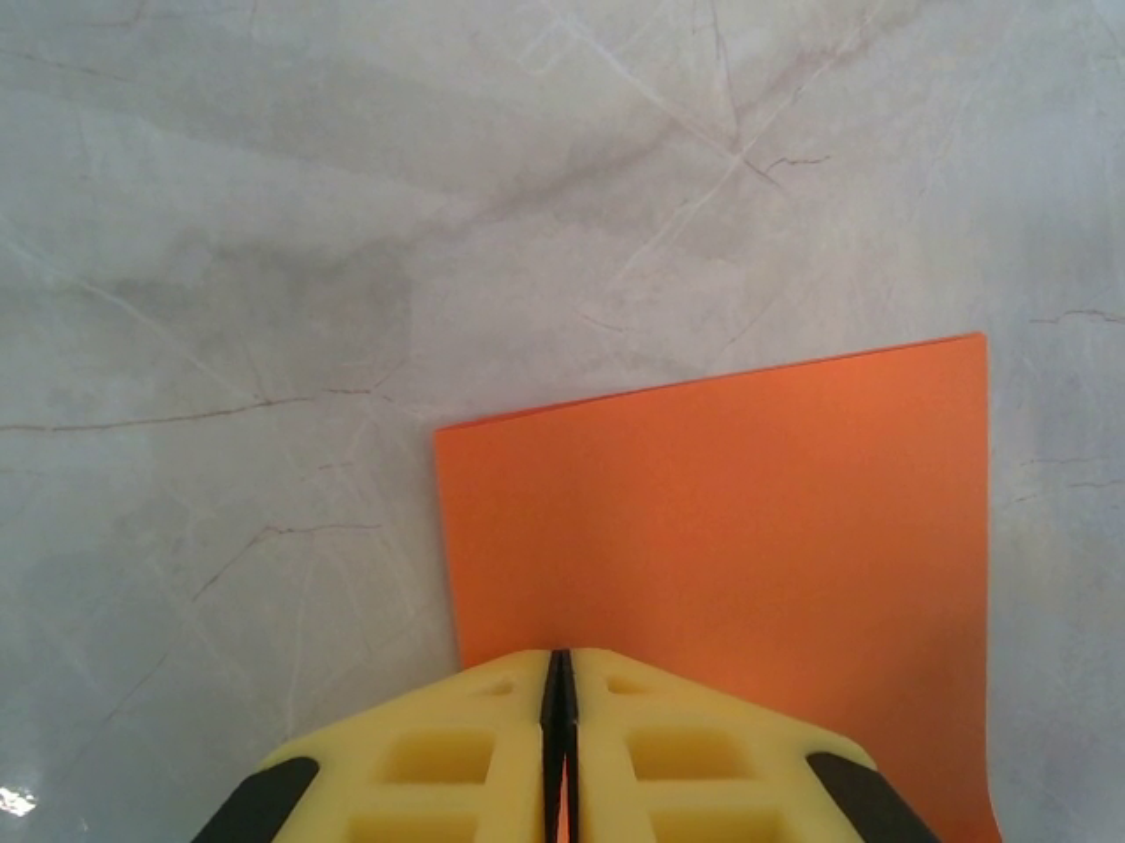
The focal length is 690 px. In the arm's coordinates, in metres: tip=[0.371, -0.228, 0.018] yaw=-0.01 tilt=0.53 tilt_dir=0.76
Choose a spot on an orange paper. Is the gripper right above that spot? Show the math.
Orange paper: at (767, 534)
Going straight down, the gripper lands at: (556, 682)
Gap right in the picture ≈ 0.033 m
Gap up in the picture ≈ 0.017 m
Picture right, in the arm's axes = (cos(yaw), sin(yaw)) = (cos(-0.01), sin(-0.01)) = (1.000, -0.010)
Picture up, in the arm's axes = (-sin(yaw), cos(yaw)) = (0.010, 1.000)
Move = gap right × picture right + gap up × picture up = 0.033 × (1.000, -0.010) + 0.017 × (0.010, 1.000) = (0.033, 0.017) m
Goal = tip + move = (0.371, -0.228) + (0.033, 0.017) = (0.404, -0.211) m
Distance to move = √(0.033² + 0.017²) = 0.037 m
Lined up (within 0.02 m)? 0.037 ≥ 0.02, so no
